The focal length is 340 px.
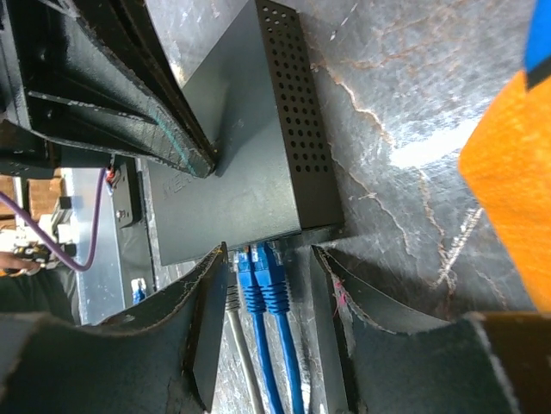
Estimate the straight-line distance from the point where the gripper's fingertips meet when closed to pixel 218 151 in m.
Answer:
0.060

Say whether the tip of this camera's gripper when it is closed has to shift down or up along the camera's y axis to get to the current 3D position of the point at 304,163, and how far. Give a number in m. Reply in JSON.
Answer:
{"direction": "up", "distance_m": 0.038}

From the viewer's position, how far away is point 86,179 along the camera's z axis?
605 millimetres

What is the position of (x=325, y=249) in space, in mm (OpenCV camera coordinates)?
(23, 19, 150)

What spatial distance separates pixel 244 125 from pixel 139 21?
0.191 feet

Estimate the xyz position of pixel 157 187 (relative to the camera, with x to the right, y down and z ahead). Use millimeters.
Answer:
(-84, -15, 243)

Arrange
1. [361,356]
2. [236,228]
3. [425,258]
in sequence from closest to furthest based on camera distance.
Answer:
[361,356], [425,258], [236,228]

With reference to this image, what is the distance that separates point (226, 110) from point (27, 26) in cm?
7.9

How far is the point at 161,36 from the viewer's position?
28.5 centimetres

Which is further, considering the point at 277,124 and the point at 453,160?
the point at 277,124

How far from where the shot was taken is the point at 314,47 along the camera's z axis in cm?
14.7

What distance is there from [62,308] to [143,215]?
769 millimetres

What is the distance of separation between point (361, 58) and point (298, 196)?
0.191 feet

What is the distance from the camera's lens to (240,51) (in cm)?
14.8

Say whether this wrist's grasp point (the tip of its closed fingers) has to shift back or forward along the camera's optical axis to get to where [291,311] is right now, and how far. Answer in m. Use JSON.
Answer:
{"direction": "forward", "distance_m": 0.023}

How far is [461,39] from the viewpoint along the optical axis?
9.9 centimetres

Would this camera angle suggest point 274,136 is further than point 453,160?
Yes

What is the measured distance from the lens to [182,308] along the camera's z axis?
0.268 ft

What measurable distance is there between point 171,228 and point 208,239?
2.12 inches

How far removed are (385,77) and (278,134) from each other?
4.4 centimetres

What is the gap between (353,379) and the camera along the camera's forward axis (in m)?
0.075

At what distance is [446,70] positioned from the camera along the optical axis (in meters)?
0.104

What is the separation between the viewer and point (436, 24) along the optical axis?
4.14 inches

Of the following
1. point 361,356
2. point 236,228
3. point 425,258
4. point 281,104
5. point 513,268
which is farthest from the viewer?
point 236,228

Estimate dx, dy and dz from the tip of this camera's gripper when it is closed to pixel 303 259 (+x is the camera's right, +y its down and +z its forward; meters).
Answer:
(0.016, 0.004, 0.013)

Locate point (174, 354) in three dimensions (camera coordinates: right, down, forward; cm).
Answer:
(-2.0, 2.9, 6.7)

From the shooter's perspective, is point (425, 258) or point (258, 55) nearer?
point (425, 258)
